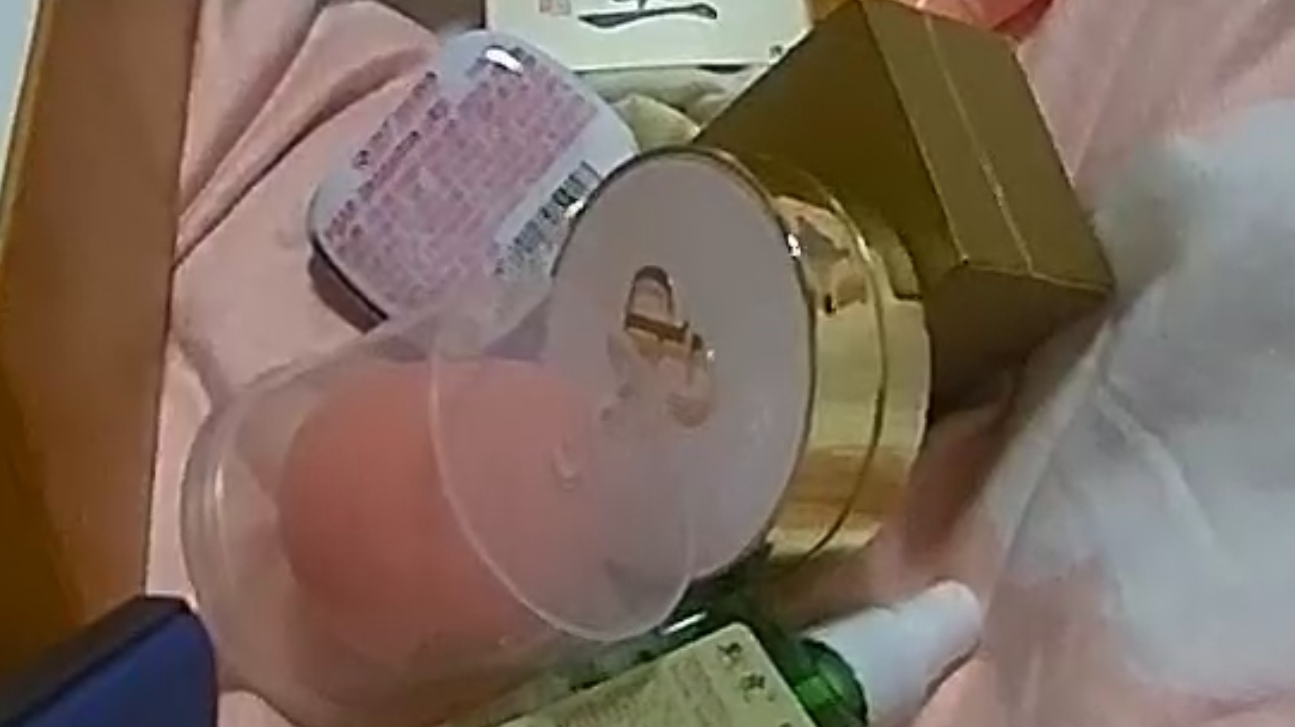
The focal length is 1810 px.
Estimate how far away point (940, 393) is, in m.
0.32
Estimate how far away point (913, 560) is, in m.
0.32
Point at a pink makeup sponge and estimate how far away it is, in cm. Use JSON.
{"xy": [447, 522], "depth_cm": 24.4}
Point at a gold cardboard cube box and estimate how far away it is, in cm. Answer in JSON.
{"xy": [949, 175], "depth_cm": 30.3}
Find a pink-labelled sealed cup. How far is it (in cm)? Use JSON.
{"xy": [459, 199], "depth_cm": 33.0}
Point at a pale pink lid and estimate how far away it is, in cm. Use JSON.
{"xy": [770, 379], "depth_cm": 27.9}
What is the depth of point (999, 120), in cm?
32.3
